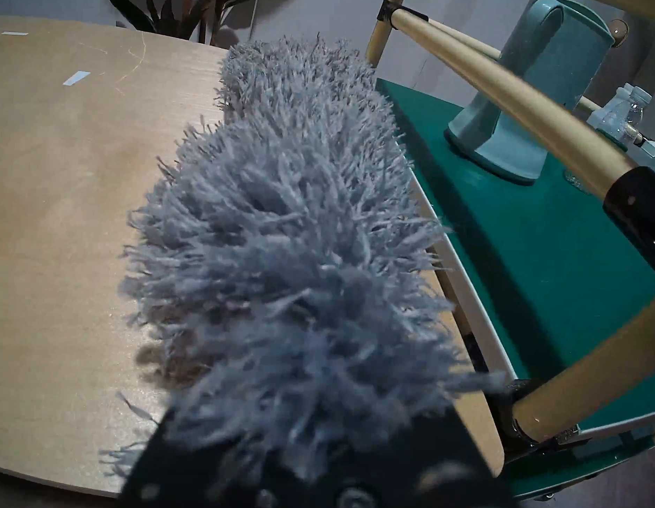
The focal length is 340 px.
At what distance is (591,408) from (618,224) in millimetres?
91

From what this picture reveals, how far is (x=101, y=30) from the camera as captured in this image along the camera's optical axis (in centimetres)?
44.0

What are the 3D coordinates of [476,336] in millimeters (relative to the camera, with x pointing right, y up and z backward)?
(98, -54, -219)

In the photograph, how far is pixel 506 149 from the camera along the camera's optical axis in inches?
15.75

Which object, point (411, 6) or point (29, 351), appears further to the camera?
point (411, 6)

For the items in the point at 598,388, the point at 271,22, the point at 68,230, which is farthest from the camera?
the point at 271,22

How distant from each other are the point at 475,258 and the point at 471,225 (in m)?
0.050

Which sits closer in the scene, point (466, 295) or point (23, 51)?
point (466, 295)

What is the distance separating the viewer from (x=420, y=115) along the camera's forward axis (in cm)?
50.0

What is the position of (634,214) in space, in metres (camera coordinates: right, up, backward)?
(0.139, 0.017, -0.135)

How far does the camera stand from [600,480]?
1013mm

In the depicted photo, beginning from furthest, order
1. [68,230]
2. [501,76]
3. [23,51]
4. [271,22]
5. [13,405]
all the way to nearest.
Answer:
[271,22], [23,51], [501,76], [68,230], [13,405]

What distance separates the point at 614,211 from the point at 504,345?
0.324 feet

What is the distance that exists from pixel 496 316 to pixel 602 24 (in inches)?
14.92

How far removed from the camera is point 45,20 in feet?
1.391

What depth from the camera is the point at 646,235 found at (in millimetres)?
129

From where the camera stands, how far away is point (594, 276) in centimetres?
31.3

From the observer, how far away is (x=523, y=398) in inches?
7.36

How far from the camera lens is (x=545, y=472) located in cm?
47.7

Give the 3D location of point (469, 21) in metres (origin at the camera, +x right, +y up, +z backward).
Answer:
(0.578, 0.934, -1.234)

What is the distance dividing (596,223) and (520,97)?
0.331 meters

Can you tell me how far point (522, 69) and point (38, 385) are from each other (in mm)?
499

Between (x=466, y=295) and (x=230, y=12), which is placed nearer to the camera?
(x=466, y=295)
